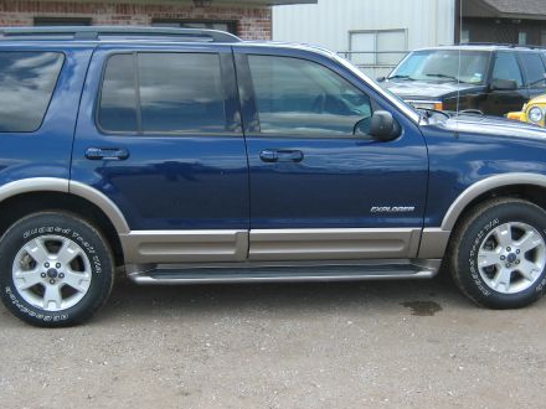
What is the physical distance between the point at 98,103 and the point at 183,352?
1678 millimetres

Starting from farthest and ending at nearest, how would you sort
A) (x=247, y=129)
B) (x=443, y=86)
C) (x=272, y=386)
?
(x=443, y=86) → (x=247, y=129) → (x=272, y=386)

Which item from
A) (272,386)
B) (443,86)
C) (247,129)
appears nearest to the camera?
(272,386)

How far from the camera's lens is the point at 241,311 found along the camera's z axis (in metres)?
5.59

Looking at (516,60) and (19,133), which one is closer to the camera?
(19,133)

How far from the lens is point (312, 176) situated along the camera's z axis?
522cm

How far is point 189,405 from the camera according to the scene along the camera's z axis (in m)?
4.14

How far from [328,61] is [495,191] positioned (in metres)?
1.45

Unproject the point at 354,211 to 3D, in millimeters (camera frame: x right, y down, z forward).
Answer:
(529, 45, 5298)

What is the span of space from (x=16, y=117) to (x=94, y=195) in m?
0.71

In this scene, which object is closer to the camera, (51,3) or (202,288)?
(202,288)

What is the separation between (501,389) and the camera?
4.30 metres

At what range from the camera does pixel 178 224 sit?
5205 millimetres

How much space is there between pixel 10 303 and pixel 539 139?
3.66 meters

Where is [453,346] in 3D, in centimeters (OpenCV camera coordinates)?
(109, 86, 491)

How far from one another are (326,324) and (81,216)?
69.0 inches

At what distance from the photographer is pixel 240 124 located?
5253 millimetres

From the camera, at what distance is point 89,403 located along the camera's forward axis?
13.7 feet

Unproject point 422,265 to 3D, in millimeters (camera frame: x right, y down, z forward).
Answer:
(1011, 416, 5498)

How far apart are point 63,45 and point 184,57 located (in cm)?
79

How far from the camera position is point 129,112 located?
17.1 ft

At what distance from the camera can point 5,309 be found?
565 cm
